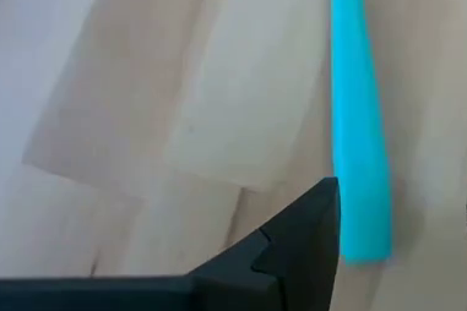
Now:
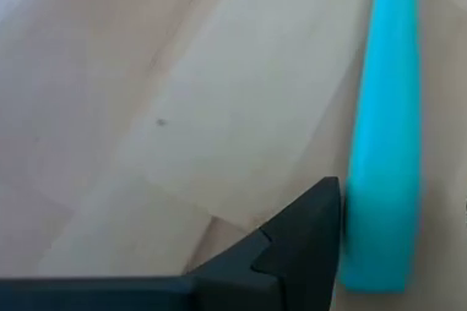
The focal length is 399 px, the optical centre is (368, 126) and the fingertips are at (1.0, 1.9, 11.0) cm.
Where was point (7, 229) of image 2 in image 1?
[101, 216]
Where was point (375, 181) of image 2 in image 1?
[354, 170]
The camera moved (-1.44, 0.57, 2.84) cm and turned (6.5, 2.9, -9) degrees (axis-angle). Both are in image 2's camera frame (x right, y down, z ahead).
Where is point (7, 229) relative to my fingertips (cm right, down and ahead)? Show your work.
Same point in image 1: (101, 216)
Lens distortion: small
With the camera's turn undone = (101, 216) rotated by (-6.5, -2.9, 9) degrees = (47, 221)
Disparity in x = 47 - 7 = 40 px
Pixels from centre = 47 - 368 = -321 px
Depth = (focal length * move right - pixels from centre * move ahead) / disparity = (399 * (-1.44) - (-321) * 2.84) / 40 = (-574.56 - (-911.64)) / 40 = 337.08 / 40 = 8.4 cm
Right of the camera = (x - centre x) * depth / focal length = (7 - 368) * 8.4 / 399 = -7.6 cm
Down from the camera = (y - centre y) * depth / focal length = (229 - 126) * 8.4 / 399 = 2.2 cm
Offset = (right, down, depth) - fingertips = (-7.6, 2.2, 8.4) - (1.0, 1.9, 11.0) = (-8.6, 0.3, -2.6) cm
If I closed now, would that point be between the fingertips? no
